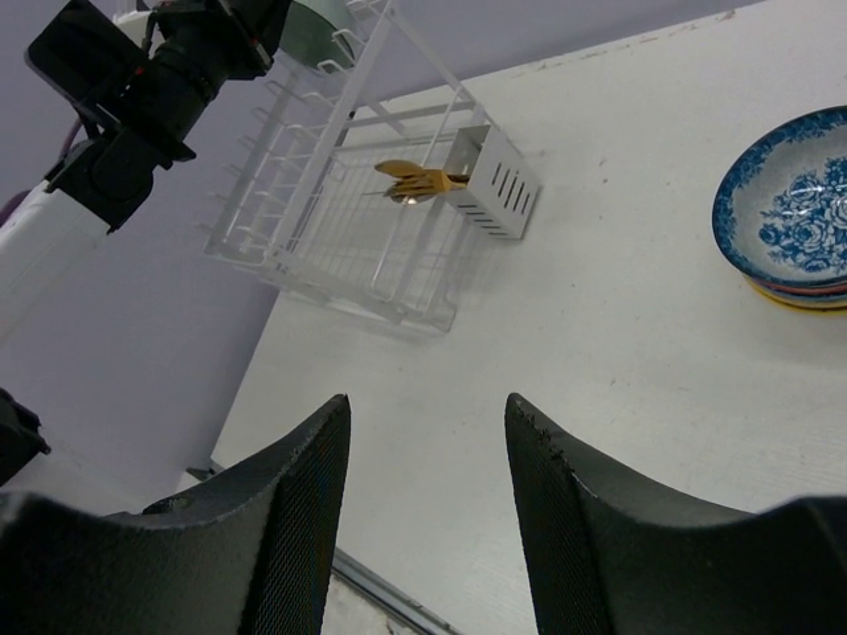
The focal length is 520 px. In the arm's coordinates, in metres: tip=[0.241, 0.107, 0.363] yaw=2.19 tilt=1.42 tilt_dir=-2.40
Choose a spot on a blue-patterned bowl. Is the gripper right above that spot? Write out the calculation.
Blue-patterned bowl: at (794, 185)
Spot straight below the gripper: (721, 522)
Error right in the image ≈ 0.117 m
Error up in the image ≈ 0.202 m
Image right, in the arm's axes = (cos(yaw), sin(yaw)) = (cos(2.19), sin(2.19)) = (-0.580, 0.814)
Image up, in the arm's axes = (-sin(yaw), cos(yaw)) = (-0.814, -0.580)
Move = error right · image right + error up · image up = 0.117 · (-0.580, 0.814) + 0.202 · (-0.814, -0.580) = (-0.232, -0.022) m
Goal = tip + move = (0.241, 0.107) + (-0.232, -0.022) = (0.009, 0.085) m
Length of the move = √((-0.232)² + (-0.022)²) = 0.233 m
Lined up (within 0.02 m)? 0.233 ≥ 0.02, so no
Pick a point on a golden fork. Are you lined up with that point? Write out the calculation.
Golden fork: at (417, 179)
Spot straight below the gripper: (721, 522)
Error right in the image ≈ -0.152 m
Error up in the image ≈ 0.299 m
Image right, in the arm's axes = (cos(yaw), sin(yaw)) = (cos(2.19), sin(2.19)) = (-0.580, 0.814)
Image up, in the arm's axes = (-sin(yaw), cos(yaw)) = (-0.814, -0.580)
Move = error right · image right + error up · image up = -0.152 · (-0.580, 0.814) + 0.299 · (-0.814, -0.580) = (-0.155, -0.297) m
Goal = tip + move = (0.241, 0.107) + (-0.155, -0.297) = (0.086, -0.190) m
Length of the move = √((-0.155)² + (-0.297)²) = 0.335 m
Lined up (within 0.02 m)? 0.335 ≥ 0.02, so no
